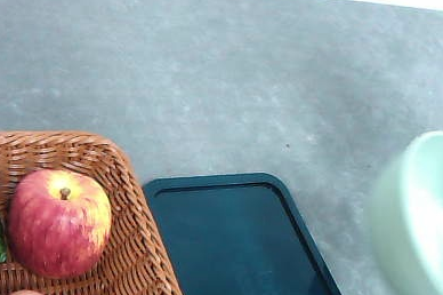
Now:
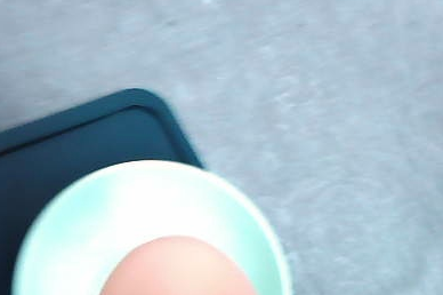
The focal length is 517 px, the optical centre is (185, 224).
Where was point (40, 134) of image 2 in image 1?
[209, 184]
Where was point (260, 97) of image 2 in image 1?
[342, 200]
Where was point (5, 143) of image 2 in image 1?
[189, 184]
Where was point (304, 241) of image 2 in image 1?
[369, 293]
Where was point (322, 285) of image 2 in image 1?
out of view
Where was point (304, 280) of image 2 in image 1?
out of view
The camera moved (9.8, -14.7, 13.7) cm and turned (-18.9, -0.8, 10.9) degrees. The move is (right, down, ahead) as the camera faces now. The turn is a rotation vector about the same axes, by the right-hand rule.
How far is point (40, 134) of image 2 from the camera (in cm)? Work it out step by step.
Same point in image 1: (209, 184)
Lens distortion: small
With the camera's turn undone = (209, 184) rotated by (18.9, 0.8, -10.9) degrees = (193, -3)
Disparity in x = 193 - 40 = 153 px
Pixels from centre = 193 - 185 = 8 px
Depth = (focal length * move right - pixels from centre * move ahead) / disparity = (517 * 9.8 - 8 * 13.7) / 153 = (5066.6 - 109.6) / 153 = 4957 / 153 = 32.4 cm
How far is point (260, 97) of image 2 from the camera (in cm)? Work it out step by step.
Same point in image 1: (342, 200)
Lens distortion: small
With the camera's turn undone = (342, 200) rotated by (18.9, 0.8, -10.9) degrees = (338, -14)
Disparity in y = -14 - 97 = -111 px
Pixels from centre = -14 - 224 = -238 px
Depth = (focal length * move down - pixels from centre * move ahead) / disparity = (517 * (-14.7) - (-238) * 13.7) / (-111) = (-7599.9 - (-3260.6)) / (-111) = -4339.3 / (-111) = 39.1 cm
